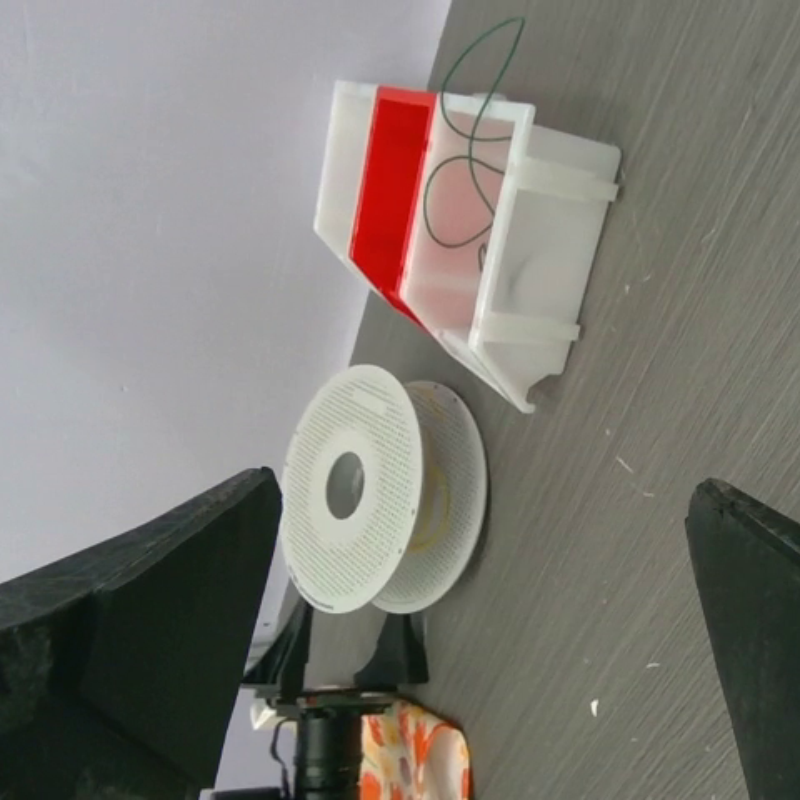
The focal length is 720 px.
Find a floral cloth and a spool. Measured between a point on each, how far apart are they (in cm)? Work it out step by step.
Floral cloth: at (412, 742), depth ≈ 62.2 cm
Spool: at (387, 470), depth ≈ 55.6 cm
Difference across the image ≈ 24.2 cm
Depth difference = 62.2 - 55.6 = 6.6 cm
Straight-line distance = √(difference across the image² + depth difference²) = √(24.2² + 6.6²) = 25.1 cm
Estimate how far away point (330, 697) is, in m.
0.59
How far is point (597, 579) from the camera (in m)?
0.45
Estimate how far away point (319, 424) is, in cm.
62.4
